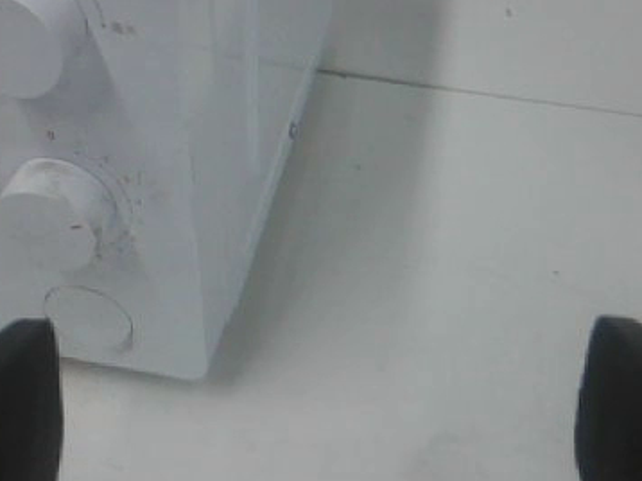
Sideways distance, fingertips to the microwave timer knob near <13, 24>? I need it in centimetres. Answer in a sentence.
To be in line with the microwave timer knob near <13, 24>, the fingertips should slide 8.0cm to the left.
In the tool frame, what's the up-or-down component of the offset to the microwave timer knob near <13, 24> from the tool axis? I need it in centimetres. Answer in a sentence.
The gripper-frame vertical offset from the gripper line to the microwave timer knob near <13, 24> comes out to 1.7cm up.
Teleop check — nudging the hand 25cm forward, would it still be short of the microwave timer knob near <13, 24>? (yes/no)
No
